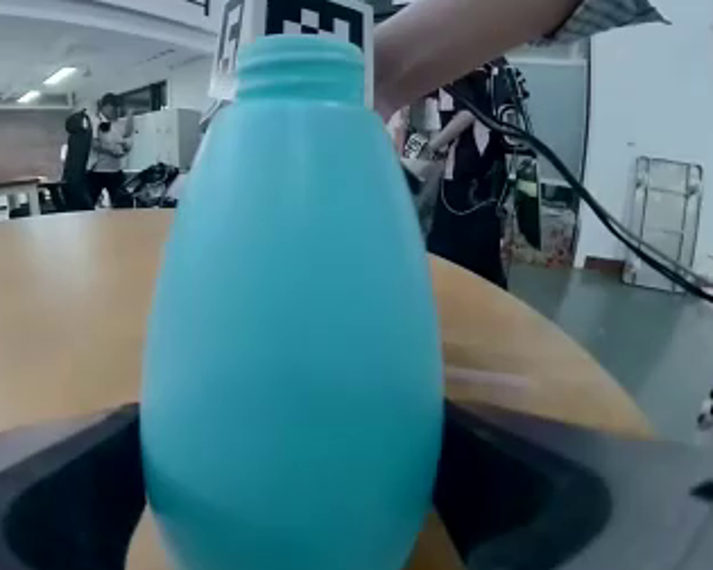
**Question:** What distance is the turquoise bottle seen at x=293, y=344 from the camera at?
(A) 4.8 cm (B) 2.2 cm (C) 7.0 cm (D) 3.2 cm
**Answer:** C

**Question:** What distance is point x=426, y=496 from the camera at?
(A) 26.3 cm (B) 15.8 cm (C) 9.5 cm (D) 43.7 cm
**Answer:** C

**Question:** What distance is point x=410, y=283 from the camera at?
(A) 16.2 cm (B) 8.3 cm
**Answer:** B

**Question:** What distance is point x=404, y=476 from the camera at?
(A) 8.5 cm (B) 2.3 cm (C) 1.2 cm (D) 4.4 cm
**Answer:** A

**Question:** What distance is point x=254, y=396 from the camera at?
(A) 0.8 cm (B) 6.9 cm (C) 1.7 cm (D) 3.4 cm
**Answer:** B

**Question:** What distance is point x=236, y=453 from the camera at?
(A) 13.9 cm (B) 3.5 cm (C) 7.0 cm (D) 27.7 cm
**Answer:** C

